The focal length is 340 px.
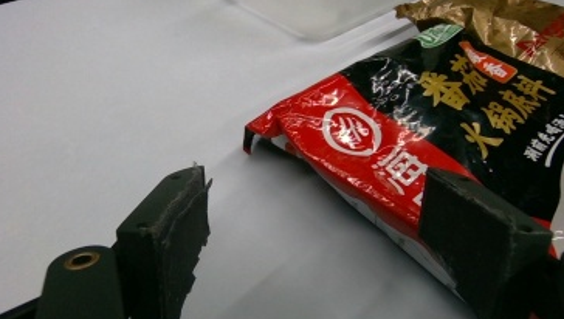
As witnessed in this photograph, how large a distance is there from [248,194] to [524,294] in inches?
4.35

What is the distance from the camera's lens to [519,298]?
66 millimetres

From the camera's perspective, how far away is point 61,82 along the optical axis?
0.221m

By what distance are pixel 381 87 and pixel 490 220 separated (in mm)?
99

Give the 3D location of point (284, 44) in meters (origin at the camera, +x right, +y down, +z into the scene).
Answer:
(0.002, -0.084, 0.248)

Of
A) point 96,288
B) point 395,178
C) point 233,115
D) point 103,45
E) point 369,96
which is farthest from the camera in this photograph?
point 103,45

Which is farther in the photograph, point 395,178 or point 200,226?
point 395,178

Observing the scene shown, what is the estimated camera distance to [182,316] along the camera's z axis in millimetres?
118

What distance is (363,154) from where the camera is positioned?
0.440ft

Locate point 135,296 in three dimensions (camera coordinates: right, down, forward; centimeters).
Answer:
(-3.0, 2.8, 6.8)

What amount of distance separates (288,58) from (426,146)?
130mm

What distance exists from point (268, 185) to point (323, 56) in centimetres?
11.9

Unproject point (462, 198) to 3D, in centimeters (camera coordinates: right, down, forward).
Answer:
(4.2, 0.9, 7.6)

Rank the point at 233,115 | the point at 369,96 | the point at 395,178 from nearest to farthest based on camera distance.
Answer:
the point at 395,178, the point at 369,96, the point at 233,115

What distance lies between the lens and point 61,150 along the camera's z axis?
0.178 meters

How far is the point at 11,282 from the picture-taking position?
129mm

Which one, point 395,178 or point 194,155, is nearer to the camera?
point 395,178

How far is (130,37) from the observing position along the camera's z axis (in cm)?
25.9

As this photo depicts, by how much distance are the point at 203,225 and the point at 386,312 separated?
0.242 ft

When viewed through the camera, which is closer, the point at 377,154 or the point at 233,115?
the point at 377,154

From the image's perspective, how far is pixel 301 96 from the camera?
0.148 m

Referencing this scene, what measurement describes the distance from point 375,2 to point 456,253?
9.19 inches

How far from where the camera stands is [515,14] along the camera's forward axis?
0.682 feet
